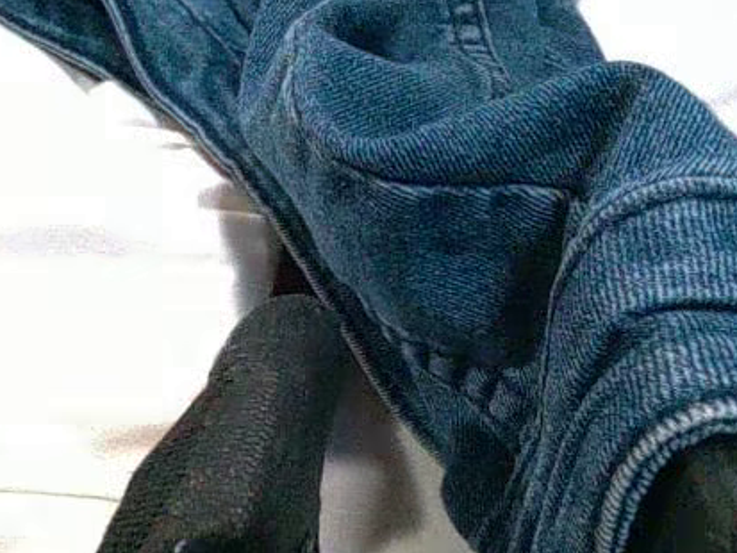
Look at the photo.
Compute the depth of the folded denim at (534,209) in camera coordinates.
Approximately 10 centimeters.
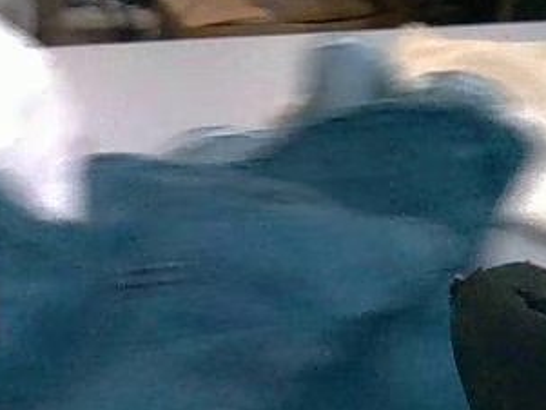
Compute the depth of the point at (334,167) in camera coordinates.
Approximately 36 centimeters.
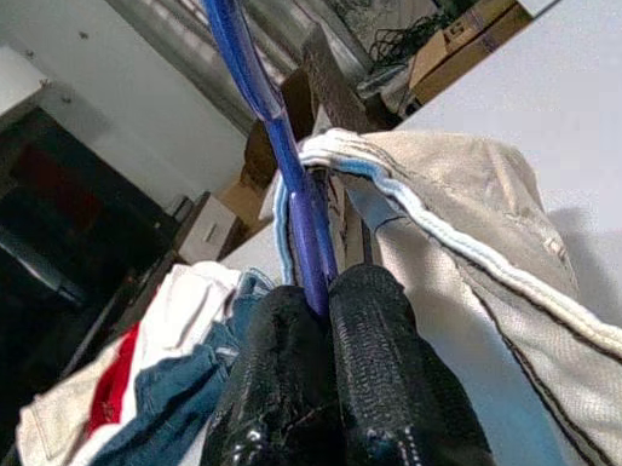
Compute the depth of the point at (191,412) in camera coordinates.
Approximately 70 centimeters.
